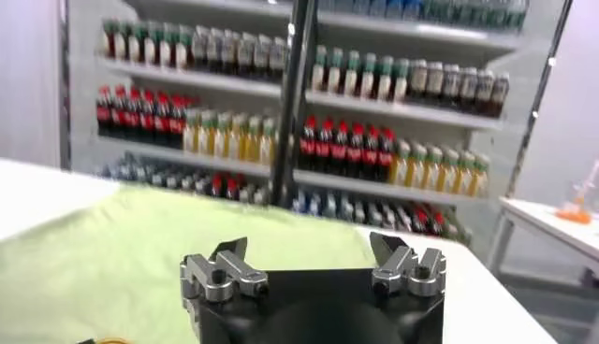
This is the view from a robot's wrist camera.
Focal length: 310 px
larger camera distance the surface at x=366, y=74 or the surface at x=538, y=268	The surface at x=538, y=268.
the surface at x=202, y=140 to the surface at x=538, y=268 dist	2.346 meters.
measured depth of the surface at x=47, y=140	1.701 meters.
